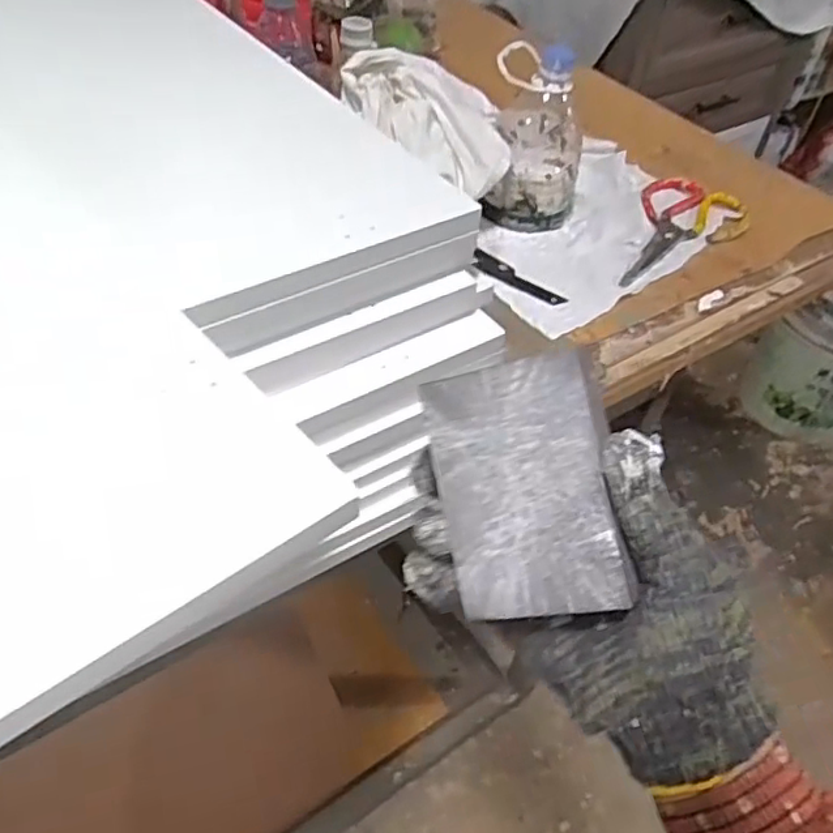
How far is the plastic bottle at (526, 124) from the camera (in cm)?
76.9
